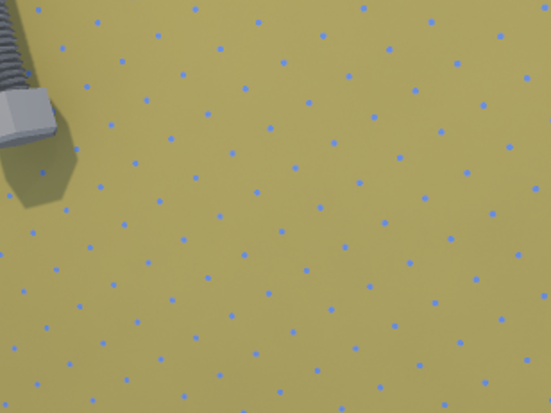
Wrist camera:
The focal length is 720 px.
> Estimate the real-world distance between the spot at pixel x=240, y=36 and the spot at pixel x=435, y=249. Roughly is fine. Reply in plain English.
The real-world distance between the spot at pixel x=240, y=36 and the spot at pixel x=435, y=249 is approximately 3 inches.
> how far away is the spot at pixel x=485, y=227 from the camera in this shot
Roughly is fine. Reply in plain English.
The spot at pixel x=485, y=227 is at a depth of 7 inches.
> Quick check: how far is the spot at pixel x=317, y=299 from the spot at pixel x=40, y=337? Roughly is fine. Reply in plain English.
Straight-line distance, the spot at pixel x=317, y=299 to the spot at pixel x=40, y=337: 3 inches.
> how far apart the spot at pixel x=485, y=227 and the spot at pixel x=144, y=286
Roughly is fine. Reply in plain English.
The distance separating the spot at pixel x=485, y=227 and the spot at pixel x=144, y=286 is roughly 4 inches.
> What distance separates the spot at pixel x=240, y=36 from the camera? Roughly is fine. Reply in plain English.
In camera coordinates, the spot at pixel x=240, y=36 has a depth of 7 inches.
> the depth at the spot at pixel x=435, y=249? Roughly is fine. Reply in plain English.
The z-distance from the camera to the spot at pixel x=435, y=249 is 7 inches.
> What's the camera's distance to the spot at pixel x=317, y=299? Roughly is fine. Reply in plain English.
Along the camera's viewing axis, the spot at pixel x=317, y=299 is 7 inches out.
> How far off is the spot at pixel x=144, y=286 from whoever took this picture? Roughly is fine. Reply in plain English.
Looking through the camera, the spot at pixel x=144, y=286 is about 8 inches away.
